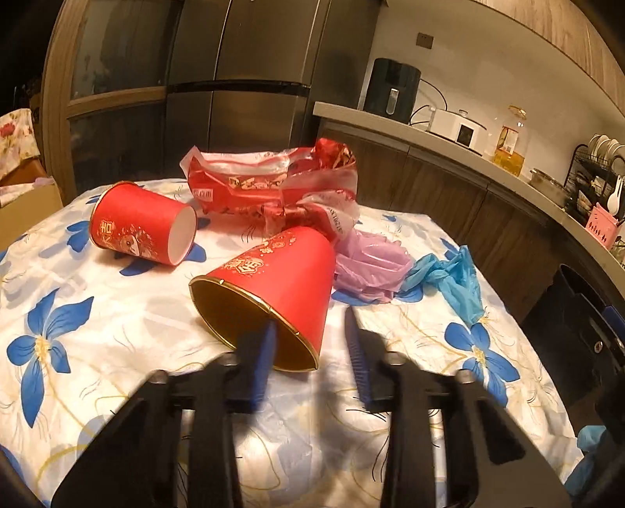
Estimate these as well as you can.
- distance from camera to pixel column 142, row 165?
- Its depth is about 94 cm.
- Using depth, how far is pixel column 462, row 102 from pixel column 442, row 286?
- Around 123 cm, point to point.
- Give me the range from the camera to pixel column 324, row 174.
- Maybe 19 cm.
- Let me know how far beyond pixel column 262, row 444 pixel column 462, row 102 sits along the viewing direction.
- Around 78 cm, I think.
- Compare the depth of pixel column 442, row 286 and pixel column 210, row 89. Which is farther?
- Pixel column 210, row 89, I'd say.
- Straight-line distance, pixel column 262, row 444 to pixel column 405, row 177?
- approx 80 cm
- What distance separates pixel column 405, row 177 from the camera?
- 73 cm or so.
- Q: distance between pixel column 210, row 89 and pixel column 142, row 165?
- It comes to 56 cm.
